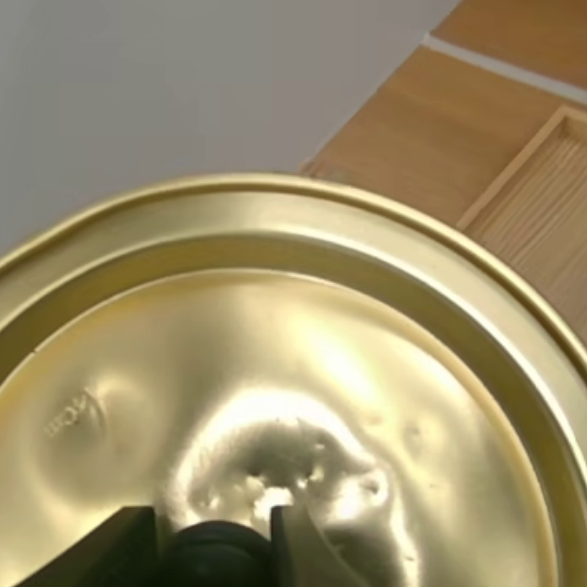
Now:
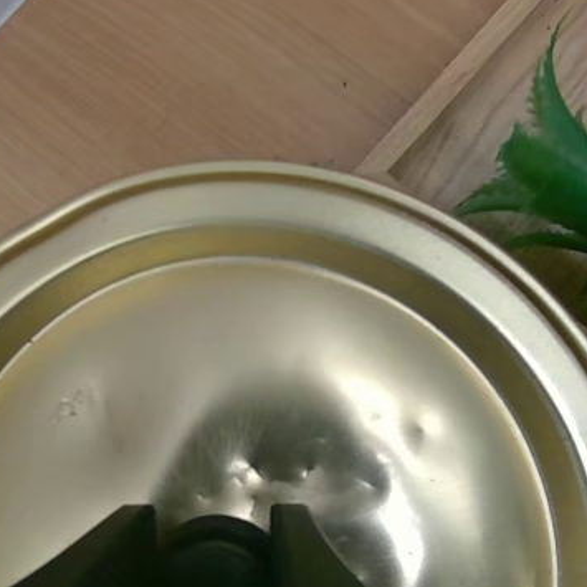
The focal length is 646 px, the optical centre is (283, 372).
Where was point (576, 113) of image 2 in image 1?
hidden
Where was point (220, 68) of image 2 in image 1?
hidden
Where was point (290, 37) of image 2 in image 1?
hidden
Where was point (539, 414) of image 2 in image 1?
moved
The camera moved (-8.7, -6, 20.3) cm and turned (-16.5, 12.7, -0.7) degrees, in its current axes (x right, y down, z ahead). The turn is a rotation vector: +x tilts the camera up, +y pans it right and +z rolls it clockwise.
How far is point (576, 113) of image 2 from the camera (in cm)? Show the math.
Same point in image 1: hidden, so can't triangulate
Depth: about 21.0 cm
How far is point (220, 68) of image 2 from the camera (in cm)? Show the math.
Same point in image 1: hidden, so can't triangulate
Depth: about 23.2 cm
